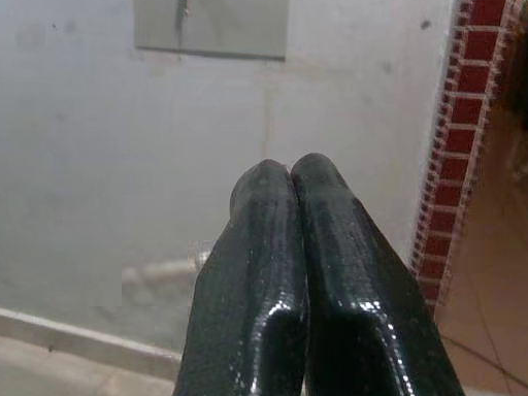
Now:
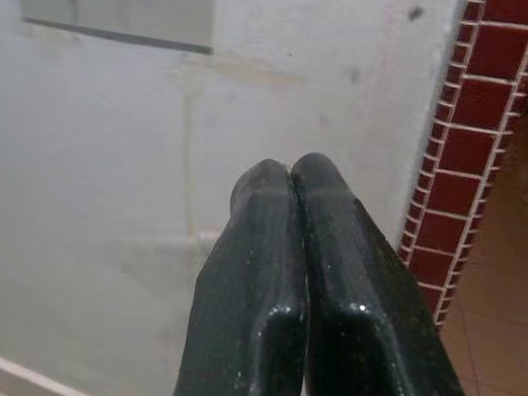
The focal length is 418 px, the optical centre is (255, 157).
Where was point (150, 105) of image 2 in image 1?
[236, 103]
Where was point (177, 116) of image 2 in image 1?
[258, 108]
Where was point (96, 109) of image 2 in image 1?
[193, 110]
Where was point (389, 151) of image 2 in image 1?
[414, 119]
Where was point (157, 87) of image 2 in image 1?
[242, 88]
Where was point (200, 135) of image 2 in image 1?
[276, 121]
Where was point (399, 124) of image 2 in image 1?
[420, 99]
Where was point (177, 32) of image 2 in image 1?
[259, 48]
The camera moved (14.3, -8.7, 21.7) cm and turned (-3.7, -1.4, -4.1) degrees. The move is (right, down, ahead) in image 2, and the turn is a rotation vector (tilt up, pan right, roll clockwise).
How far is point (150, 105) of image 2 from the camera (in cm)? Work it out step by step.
Same point in image 1: (236, 103)
Lens distortion: small
Corrected for the turn = (236, 103) rotated by (3.7, 1.4, 4.1) degrees = (251, 74)
Shift in x = 251 - 150 = 101 px
Pixels from centre = 251 - 255 = -4 px
Depth = (focal length × move right - pixels from centre × move ahead) / shift = (418 × 14.3 - (-4) × 21.7) / 101 = (5977.4 - (-86.8)) / 101 = 6064.2 / 101 = 60.0 cm
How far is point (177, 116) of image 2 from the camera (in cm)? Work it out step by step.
Same point in image 1: (258, 108)
Lens distortion: small
Corrected for the turn = (258, 108) rotated by (3.7, 1.4, 4.1) degrees = (273, 81)
Shift in x = 273 - 177 = 96 px
Pixels from centre = 273 - 255 = 18 px
Depth = (focal length × move right - pixels from centre × move ahead) / shift = (418 × 14.3 - 18 × 21.7) / 96 = (5977.4 - 390.6) / 96 = 5586.8 / 96 = 58.2 cm
